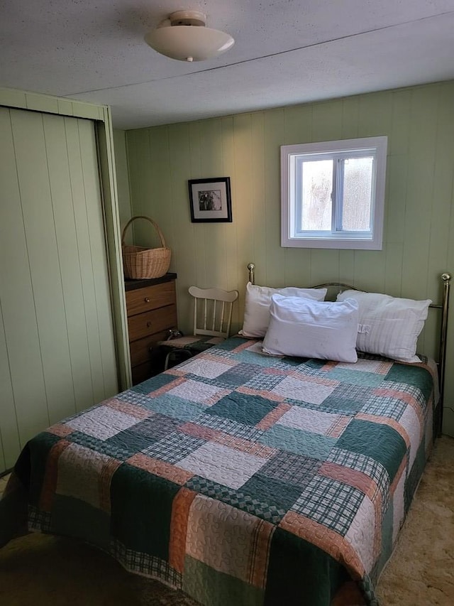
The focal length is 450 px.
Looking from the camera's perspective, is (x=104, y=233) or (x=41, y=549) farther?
(x=104, y=233)

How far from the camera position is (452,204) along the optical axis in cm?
263

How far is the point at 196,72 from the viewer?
2.18 metres

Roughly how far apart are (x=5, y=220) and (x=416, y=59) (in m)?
2.24

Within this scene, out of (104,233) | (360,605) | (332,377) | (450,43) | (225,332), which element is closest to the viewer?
(360,605)

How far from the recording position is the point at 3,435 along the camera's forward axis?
8.48 feet

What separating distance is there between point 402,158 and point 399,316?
38.1 inches

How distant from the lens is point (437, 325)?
2816 millimetres

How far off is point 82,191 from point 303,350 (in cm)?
173

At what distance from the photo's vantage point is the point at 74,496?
181 centimetres

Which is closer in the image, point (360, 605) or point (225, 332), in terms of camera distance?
point (360, 605)

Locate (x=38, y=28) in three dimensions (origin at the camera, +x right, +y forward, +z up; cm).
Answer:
(-66, 157, 96)

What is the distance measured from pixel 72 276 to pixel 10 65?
1246mm

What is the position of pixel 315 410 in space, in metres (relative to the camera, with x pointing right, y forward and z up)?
(0.42, 2.11, -0.50)

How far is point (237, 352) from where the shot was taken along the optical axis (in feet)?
9.64

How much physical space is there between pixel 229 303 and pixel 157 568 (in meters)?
2.25

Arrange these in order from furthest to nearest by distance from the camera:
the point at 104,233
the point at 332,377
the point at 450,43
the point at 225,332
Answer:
the point at 225,332
the point at 104,233
the point at 332,377
the point at 450,43

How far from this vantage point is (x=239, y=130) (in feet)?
10.8

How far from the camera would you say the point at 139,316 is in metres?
3.50

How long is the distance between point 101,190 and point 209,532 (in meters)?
2.28

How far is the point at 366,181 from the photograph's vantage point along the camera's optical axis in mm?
2961

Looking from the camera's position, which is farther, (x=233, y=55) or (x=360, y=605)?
(x=233, y=55)

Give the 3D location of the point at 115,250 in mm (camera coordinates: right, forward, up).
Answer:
(-767, 3078, 360)
